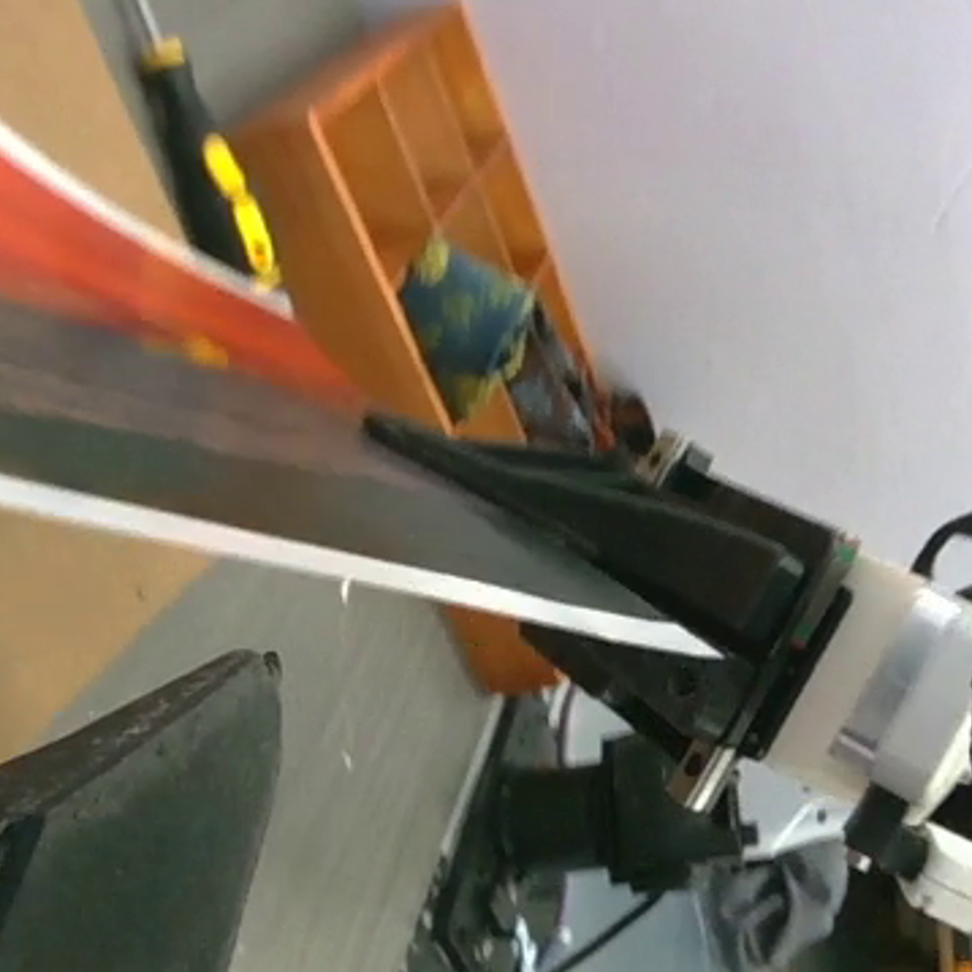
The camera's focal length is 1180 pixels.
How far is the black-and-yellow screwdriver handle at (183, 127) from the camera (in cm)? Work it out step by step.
Physical size ≈ 9.8 cm
Edge pixels: (150, 46), (244, 272)
Size in the image = √((244 − 150)² + (272 − 46)²) = 245 px
Distance = focal length × physical size ÷ size in the image = 1180 × 9.8 ÷ 245 = 47.2 cm
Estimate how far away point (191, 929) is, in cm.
11.8
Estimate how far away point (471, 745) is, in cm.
68.1
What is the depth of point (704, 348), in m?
0.842
